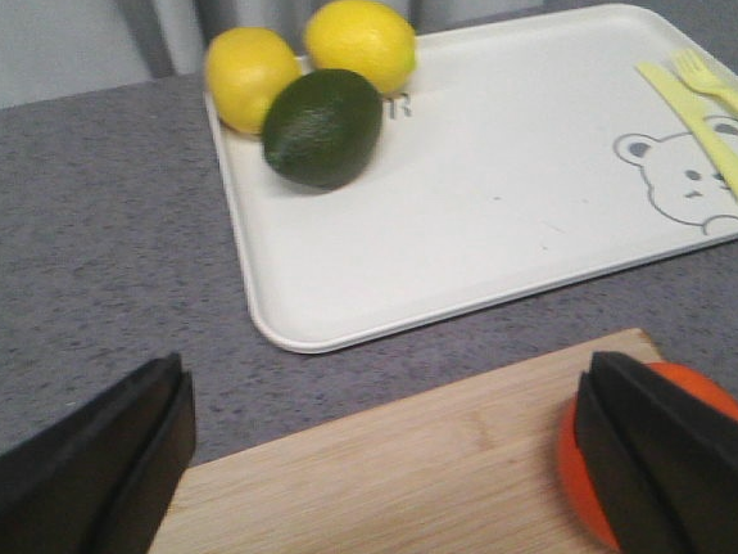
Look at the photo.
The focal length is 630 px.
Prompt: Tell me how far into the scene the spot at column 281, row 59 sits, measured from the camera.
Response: Approximately 40.5 cm

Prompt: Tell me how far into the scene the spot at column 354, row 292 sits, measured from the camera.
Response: Approximately 34.8 cm

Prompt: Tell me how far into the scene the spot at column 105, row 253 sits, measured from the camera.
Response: Approximately 37.3 cm

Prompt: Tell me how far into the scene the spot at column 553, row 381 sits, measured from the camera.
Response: Approximately 29.6 cm

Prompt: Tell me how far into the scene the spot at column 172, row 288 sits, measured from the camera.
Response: Approximately 35.5 cm

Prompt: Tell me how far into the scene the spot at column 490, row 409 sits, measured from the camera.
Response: Approximately 28.9 cm

